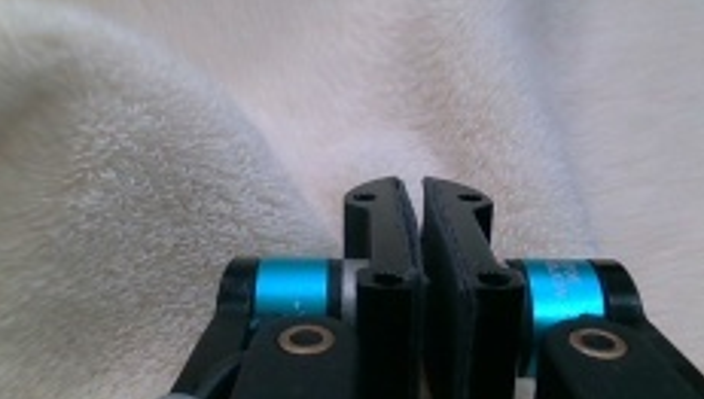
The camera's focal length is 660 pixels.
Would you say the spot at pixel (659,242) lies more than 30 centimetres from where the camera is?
nope

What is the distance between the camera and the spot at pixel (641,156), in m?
0.167 metres

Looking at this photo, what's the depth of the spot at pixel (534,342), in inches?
3.2 inches

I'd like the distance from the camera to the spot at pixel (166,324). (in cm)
10.8 centimetres

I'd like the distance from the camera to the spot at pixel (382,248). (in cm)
9.0 centimetres

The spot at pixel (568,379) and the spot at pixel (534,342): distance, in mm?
15 millimetres

